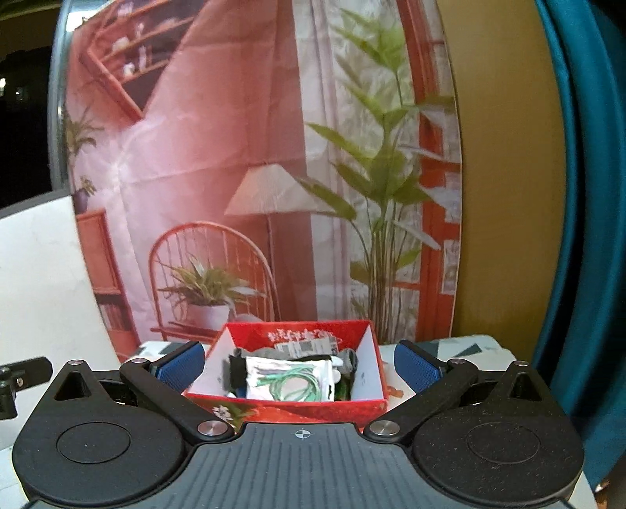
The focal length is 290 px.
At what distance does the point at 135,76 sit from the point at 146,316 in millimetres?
810

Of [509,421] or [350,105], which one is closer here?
[509,421]

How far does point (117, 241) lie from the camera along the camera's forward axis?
2.748ft

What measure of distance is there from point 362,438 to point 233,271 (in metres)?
0.784

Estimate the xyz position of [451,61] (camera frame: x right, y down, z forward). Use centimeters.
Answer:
(39.2, -54.3, 52.6)

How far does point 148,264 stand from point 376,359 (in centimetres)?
73.9

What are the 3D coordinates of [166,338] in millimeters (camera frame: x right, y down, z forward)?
(-467, 230, 940)

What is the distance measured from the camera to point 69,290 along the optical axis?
995 millimetres

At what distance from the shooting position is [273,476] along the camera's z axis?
0.143 ft

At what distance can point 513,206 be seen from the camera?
57.9 centimetres

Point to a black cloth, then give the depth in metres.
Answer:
(234, 370), 0.490 metres

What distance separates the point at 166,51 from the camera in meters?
0.612

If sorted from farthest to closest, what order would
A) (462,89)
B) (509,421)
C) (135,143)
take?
(135,143), (462,89), (509,421)

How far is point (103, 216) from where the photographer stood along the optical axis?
0.814 meters

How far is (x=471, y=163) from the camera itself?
60.2 cm

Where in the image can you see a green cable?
[291, 381]

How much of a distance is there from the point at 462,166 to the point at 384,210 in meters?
0.239

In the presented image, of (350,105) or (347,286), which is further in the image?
(347,286)

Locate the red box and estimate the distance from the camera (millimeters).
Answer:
[289,407], 383 millimeters

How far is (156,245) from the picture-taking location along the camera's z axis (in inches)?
32.30
